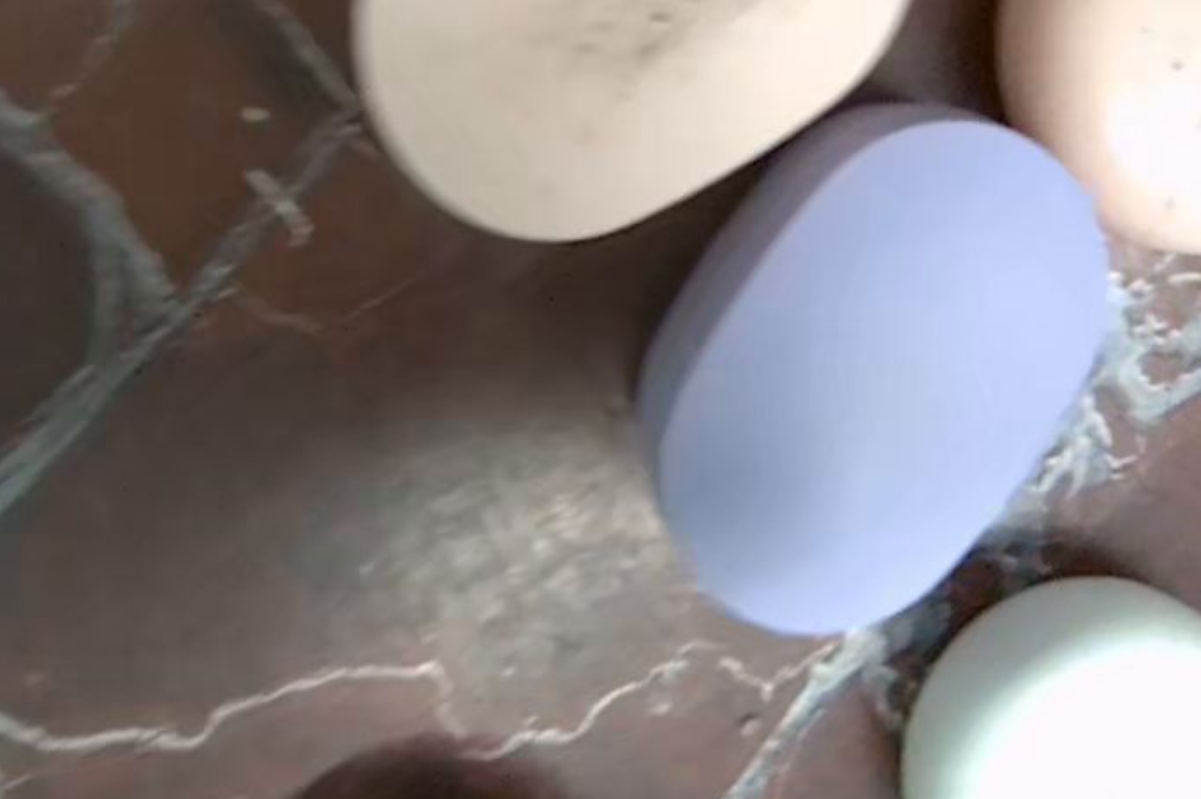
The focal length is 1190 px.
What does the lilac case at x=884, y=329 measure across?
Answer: approximately 5.8cm
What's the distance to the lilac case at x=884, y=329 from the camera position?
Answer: approximately 12.9cm
